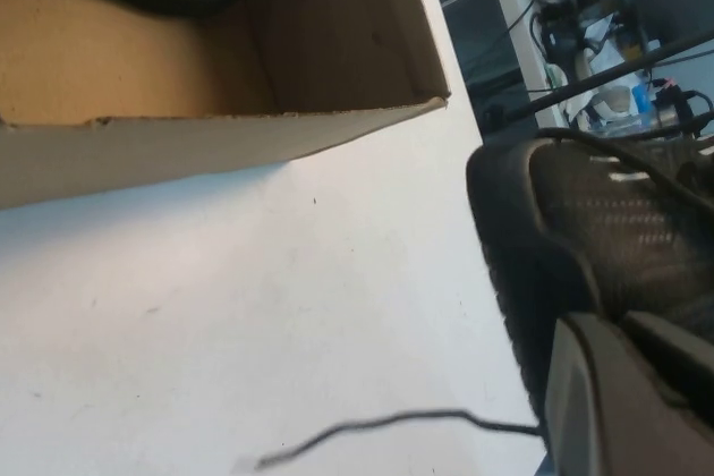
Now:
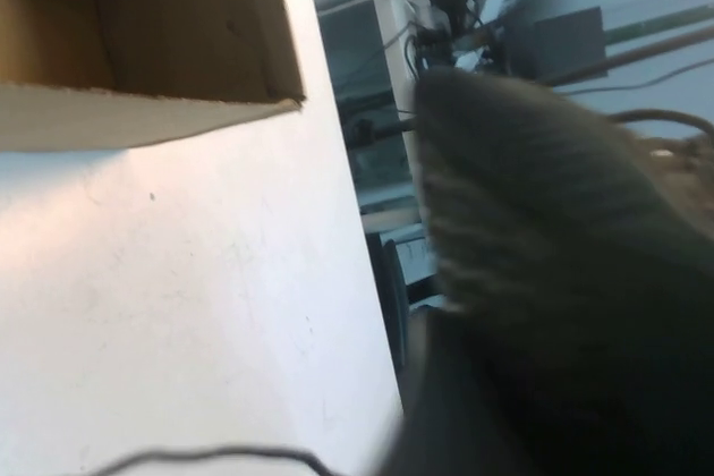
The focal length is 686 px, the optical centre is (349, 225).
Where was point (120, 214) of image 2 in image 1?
[291, 219]
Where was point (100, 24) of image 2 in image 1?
[258, 51]
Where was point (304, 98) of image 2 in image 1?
[449, 94]
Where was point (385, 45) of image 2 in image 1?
[510, 27]
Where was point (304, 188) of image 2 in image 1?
[445, 179]
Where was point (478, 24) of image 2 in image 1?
out of view
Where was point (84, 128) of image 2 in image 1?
[266, 147]
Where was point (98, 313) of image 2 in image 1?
[282, 307]
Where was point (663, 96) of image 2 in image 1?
out of view
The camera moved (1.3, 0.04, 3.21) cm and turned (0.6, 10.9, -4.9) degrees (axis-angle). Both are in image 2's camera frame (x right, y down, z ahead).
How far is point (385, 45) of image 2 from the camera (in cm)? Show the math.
Match in image 1: (510, 27)
Lens distortion: small
Without the rotation = (510, 27) rotated by (-0.6, -10.9, 4.9) degrees = (392, 49)
Parallax in x = 392 - 385 = 7 px, too small to triangulate
Estimated depth ≈ 143.8 cm
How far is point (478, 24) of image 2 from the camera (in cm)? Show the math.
Match in image 1: out of view, so can't triangulate
Estimated depth ≈ 177.9 cm
